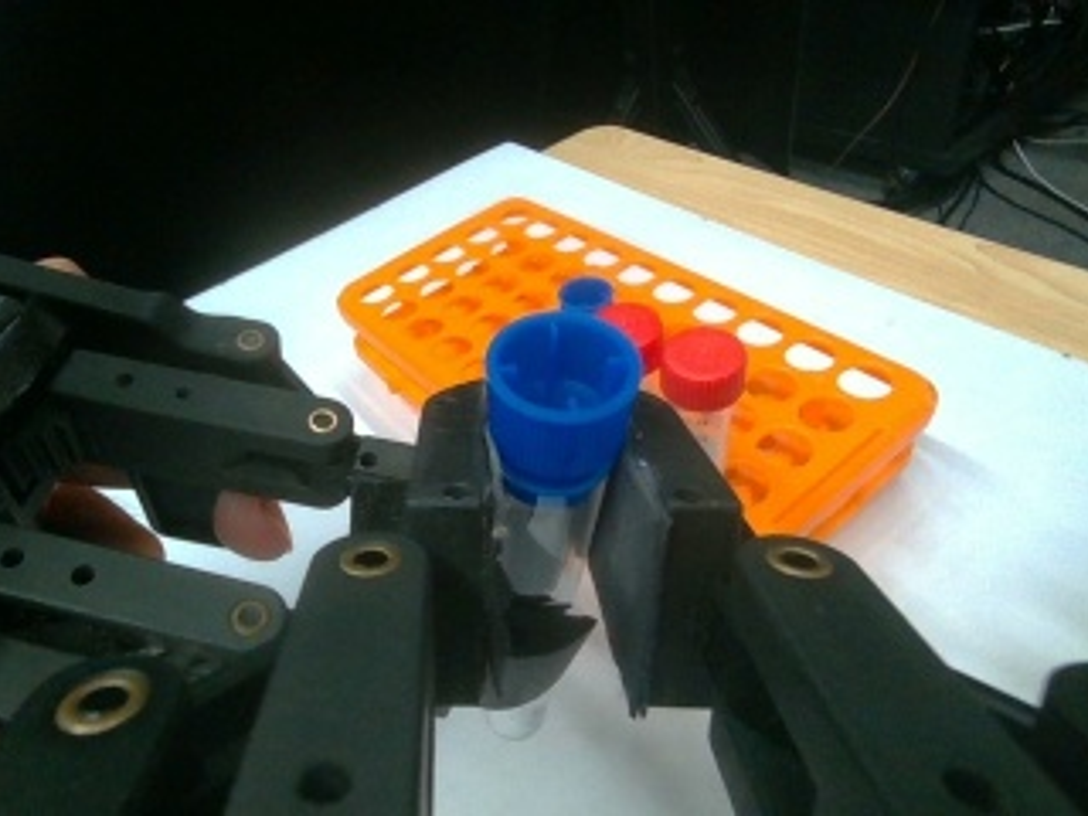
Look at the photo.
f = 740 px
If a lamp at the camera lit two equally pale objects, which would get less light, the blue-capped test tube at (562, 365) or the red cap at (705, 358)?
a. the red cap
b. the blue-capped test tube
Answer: a. the red cap
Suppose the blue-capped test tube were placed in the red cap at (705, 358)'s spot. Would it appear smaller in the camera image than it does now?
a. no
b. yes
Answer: b. yes
